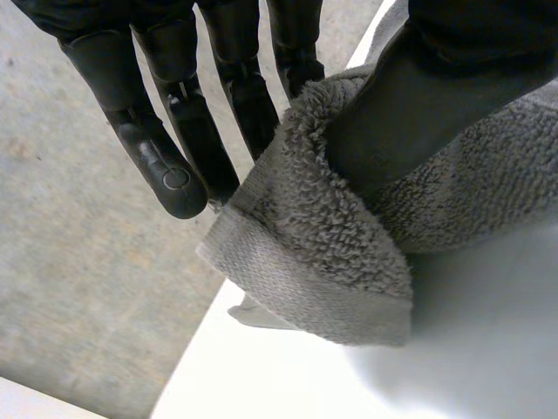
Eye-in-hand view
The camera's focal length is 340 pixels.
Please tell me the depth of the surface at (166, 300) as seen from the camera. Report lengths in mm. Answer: Approx. 610 millimeters.
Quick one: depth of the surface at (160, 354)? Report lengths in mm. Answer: Approx. 605 millimeters.
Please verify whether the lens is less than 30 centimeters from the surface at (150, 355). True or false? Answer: False.
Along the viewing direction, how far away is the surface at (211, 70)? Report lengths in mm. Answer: Approx. 647 millimeters.
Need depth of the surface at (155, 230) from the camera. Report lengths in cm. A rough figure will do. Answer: Approx. 61 centimeters.
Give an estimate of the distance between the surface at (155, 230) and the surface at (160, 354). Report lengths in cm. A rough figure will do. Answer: Approx. 22 centimeters.
